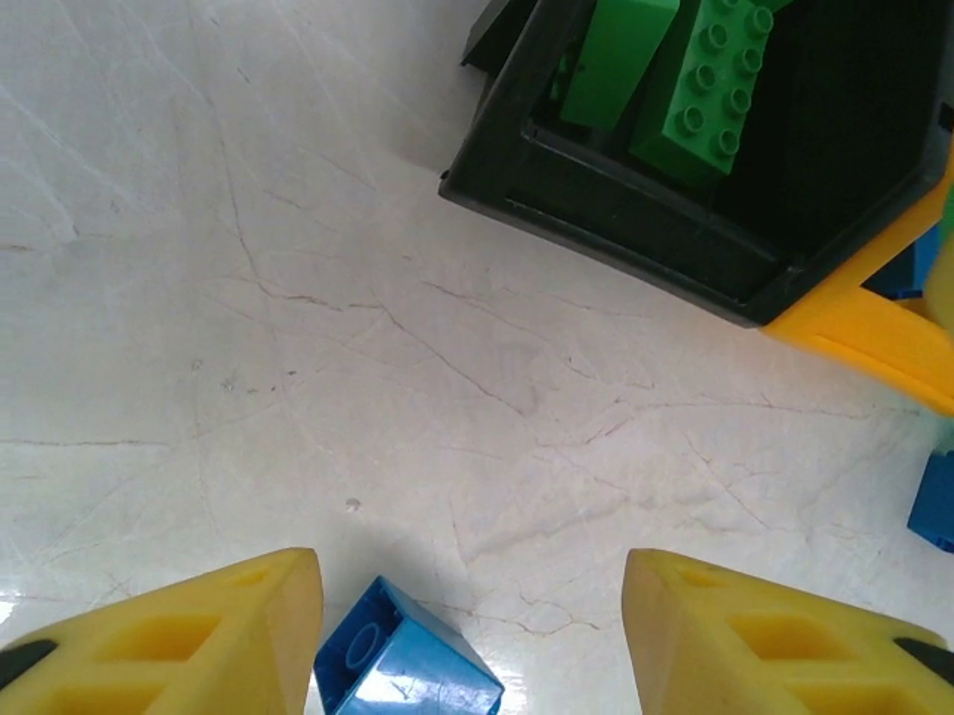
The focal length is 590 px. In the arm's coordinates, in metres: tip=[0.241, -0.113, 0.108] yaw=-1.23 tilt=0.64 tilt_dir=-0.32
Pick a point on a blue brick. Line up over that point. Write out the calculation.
Blue brick: at (400, 672)
Where the gripper would land: (347, 487)
Offset right in the picture ≈ 0.007 m
Offset up in the picture ≈ -0.044 m
Picture right, in the arm's axes = (cos(yaw), sin(yaw)) = (cos(-1.23), sin(-1.23)) = (0.334, -0.942)
Picture up, in the arm's axes = (-sin(yaw), cos(yaw)) = (0.942, 0.334)
Move = offset right × picture right + offset up × picture up = 0.007 × (0.334, -0.942) + (-0.044) × (0.942, 0.334) = (-0.039, -0.021) m
Goal = tip + move = (0.241, -0.113) + (-0.039, -0.021) = (0.202, -0.134) m
Distance to move = √((-0.039)² + (-0.021)²) = 0.044 m
Lined up to begin with (within 0.02 m)? 0.044 ≥ 0.02, so no
